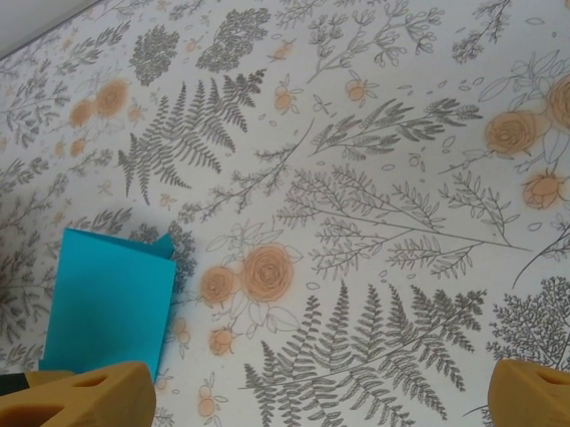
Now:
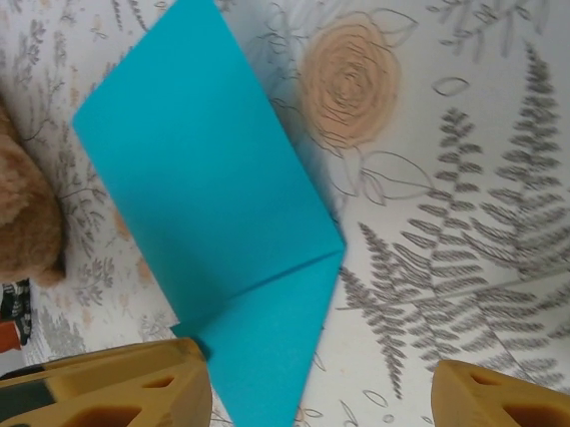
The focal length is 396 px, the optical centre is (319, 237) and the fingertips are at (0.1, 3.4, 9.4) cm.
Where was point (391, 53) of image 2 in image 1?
[290, 265]
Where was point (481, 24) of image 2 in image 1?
[327, 266]
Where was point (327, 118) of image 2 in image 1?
[254, 285]
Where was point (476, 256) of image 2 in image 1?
[314, 362]
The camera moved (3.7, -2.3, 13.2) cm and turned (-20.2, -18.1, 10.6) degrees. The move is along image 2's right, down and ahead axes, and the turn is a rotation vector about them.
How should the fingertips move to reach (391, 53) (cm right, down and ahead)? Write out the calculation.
Same point in image 1: (290, 265)
Lens distortion: small
Corrected for the turn = (290, 265) rotated by (20.2, 18.1, -10.6) degrees = (411, 114)
Parallax in y = 114 - 53 = 61 px
Pixels from centre = 114 - 237 = -123 px
Depth = (focal length * move down - pixels from centre * move ahead) / parallax = (396 * (-2.3) - (-123) * 13.2) / 61 = (-910.8 - (-1623.6)) / 61 = 712.8 / 61 = 11.7 cm
Right of the camera = (x - centre x) * depth / focal length = (391 - 319) * 11.7 / 396 = 2.1 cm
Down from the camera = (y - centre y) * depth / focal length = (53 - 237) * 11.7 / 396 = -5.4 cm
From the fingertips = (right, down, depth) - fingertips = (2.1, -5.4, 11.7) - (0.1, 3.4, 9.4) = (2.0, -8.8, 2.3) cm
Between the fingers? no
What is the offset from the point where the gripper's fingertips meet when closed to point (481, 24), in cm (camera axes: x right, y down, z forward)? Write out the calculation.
Same point in image 1: (327, 266)
Lens distortion: small
Corrected for the turn = (327, 266) rotated by (20.2, 18.1, -10.6) degrees = (453, 105)
Parallax in y = 105 - 24 = 81 px
Pixels from centre = 105 - 237 = -132 px
Depth = (focal length * move down - pixels from centre * move ahead) / parallax = (396 * (-2.3) - (-132) * 13.2) / 81 = (-910.8 - (-1742.4)) / 81 = 831.6 / 81 = 10.3 cm
Right of the camera = (x - centre x) * depth / focal length = (481 - 319) * 10.3 / 396 = 4.2 cm
Down from the camera = (y - centre y) * depth / focal length = (24 - 237) * 10.3 / 396 = -5.5 cm
From the fingertips = (right, down, depth) - fingertips = (4.2, -5.5, 10.3) - (0.1, 3.4, 9.4) = (4.1, -8.9, 0.9) cm
Between the fingers? no
